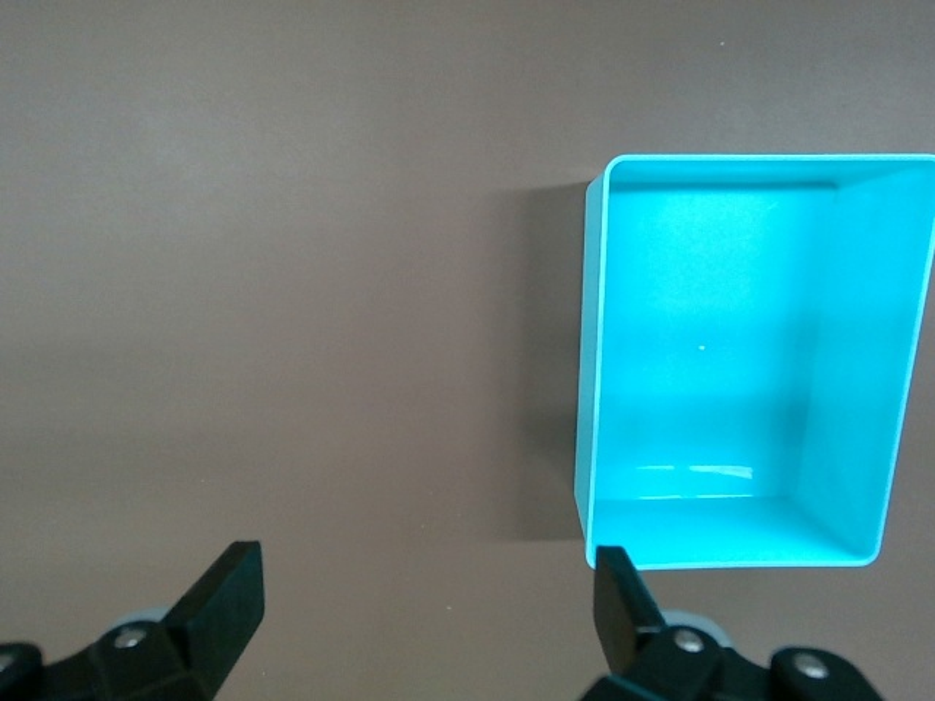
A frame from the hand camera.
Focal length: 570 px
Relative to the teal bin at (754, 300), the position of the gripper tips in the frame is lower.
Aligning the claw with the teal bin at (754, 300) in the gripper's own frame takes 0.27 m to the right and 0.07 m up.
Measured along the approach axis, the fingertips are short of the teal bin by 0.35 m.
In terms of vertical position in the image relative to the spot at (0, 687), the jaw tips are further up.
